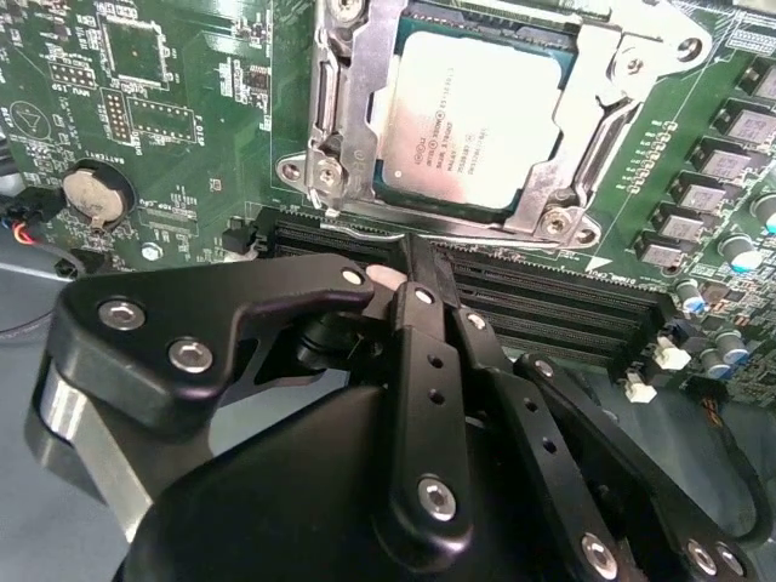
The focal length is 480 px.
Width-wise, the small flat square cpu comes in at 46 millimeters.
The small flat square cpu @ (475, 118) lies at a distance from the green motherboard @ (169, 108) of about 90 millimeters.
